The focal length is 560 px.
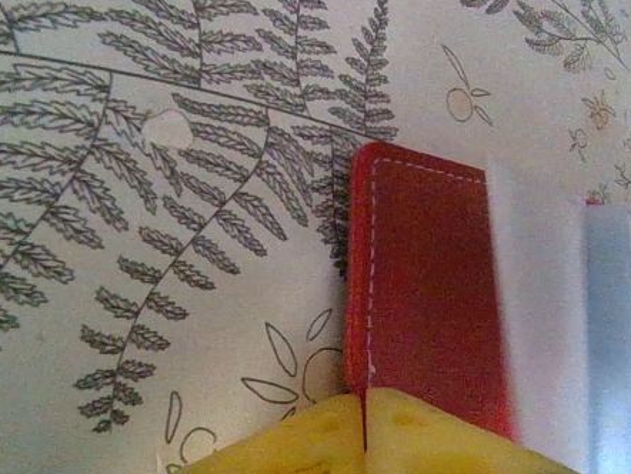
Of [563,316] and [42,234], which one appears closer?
[42,234]

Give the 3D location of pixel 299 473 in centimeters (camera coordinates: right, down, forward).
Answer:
(-0.2, 3.1, 7.4)

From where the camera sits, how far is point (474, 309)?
11.2 centimetres

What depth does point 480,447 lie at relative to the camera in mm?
71

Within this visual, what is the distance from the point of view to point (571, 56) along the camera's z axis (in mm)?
152

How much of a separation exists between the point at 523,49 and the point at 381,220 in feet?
0.24

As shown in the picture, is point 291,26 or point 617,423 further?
point 617,423

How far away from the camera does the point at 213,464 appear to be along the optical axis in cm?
7.1

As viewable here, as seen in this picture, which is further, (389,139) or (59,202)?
(389,139)

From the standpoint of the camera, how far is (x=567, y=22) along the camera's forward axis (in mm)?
152

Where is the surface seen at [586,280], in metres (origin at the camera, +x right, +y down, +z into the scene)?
(0.069, 0.011, 0.136)

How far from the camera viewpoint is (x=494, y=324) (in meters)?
0.11

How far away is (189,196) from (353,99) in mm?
38

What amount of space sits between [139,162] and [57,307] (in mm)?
22

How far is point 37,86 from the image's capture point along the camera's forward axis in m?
0.07

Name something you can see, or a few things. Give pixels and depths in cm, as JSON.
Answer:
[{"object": "blurred whitish strip", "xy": [537, 303], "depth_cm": 12.4}]

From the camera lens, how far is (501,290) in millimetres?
117

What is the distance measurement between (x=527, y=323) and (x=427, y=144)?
0.149 ft
